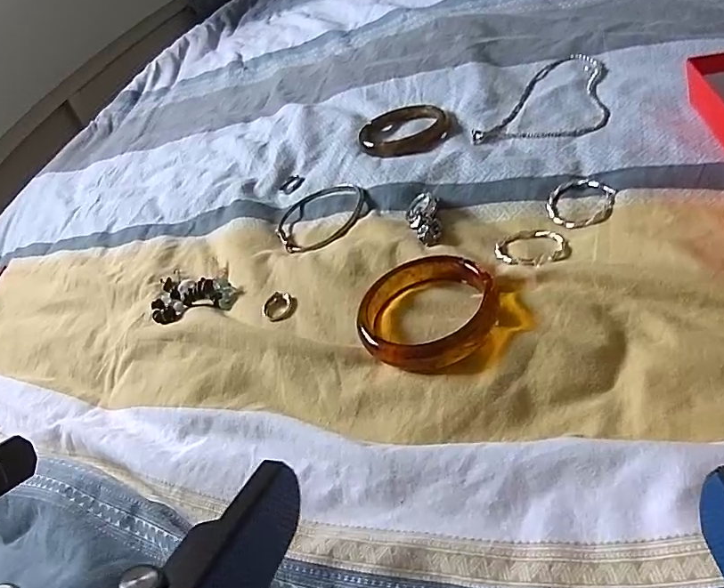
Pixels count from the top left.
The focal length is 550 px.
(1) Point x=663, y=333 and point x=499, y=60: which is further from the camera?
Solution: Probably point x=499, y=60.
(2) Depth estimate for point x=81, y=575, please.
Solution: Estimated at 0.221 metres.
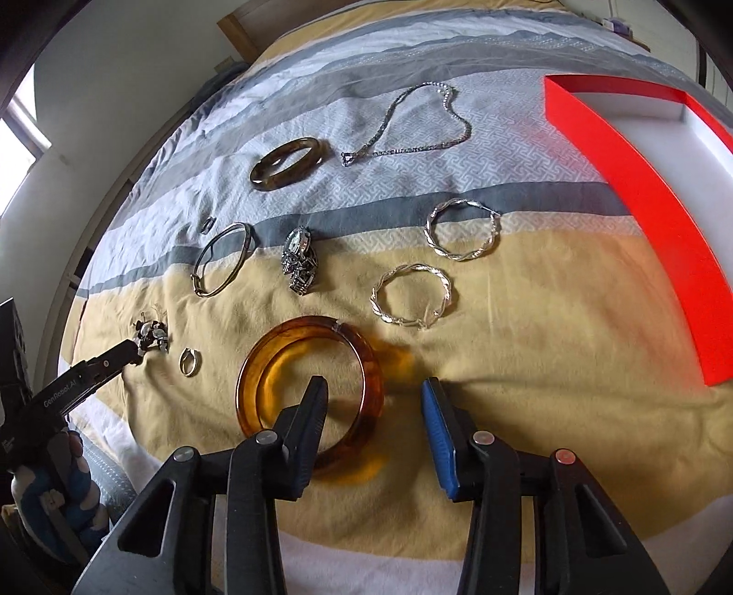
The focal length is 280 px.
(3) Point x=243, y=219 and point x=386, y=368: which is further from the camera?
Solution: Probably point x=243, y=219.
(4) Depth estimate for point x=479, y=390, please.
Solution: Estimated at 0.102 metres.
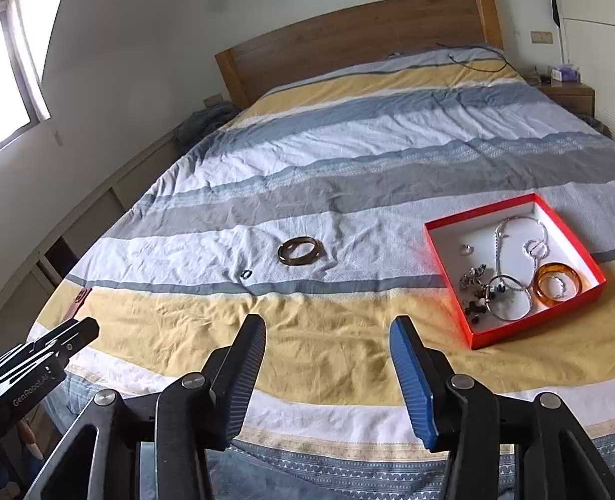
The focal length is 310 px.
(5) Point x=523, y=215 and point x=381, y=477: which is further from the camera?
Solution: Probably point x=523, y=215.
(6) Depth estimate for point x=473, y=84, please.
Solution: Estimated at 1.095 metres.
